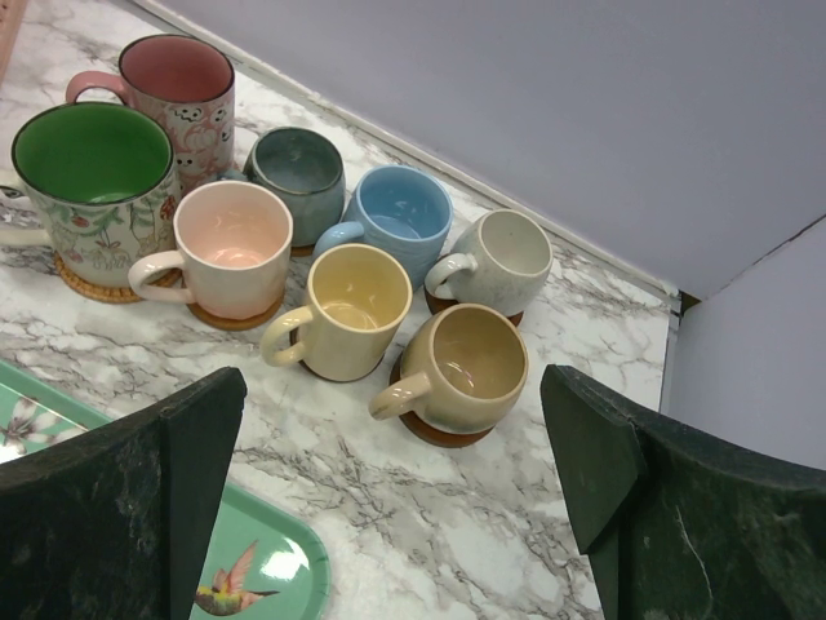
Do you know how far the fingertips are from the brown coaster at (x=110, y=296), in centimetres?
37.6 cm
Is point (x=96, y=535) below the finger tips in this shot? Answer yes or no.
yes
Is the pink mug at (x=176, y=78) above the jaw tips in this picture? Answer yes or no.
yes
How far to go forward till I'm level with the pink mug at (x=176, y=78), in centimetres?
36.1 cm
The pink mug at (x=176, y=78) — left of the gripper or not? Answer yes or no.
yes
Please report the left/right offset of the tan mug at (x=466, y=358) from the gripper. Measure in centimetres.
right by 5.6 cm
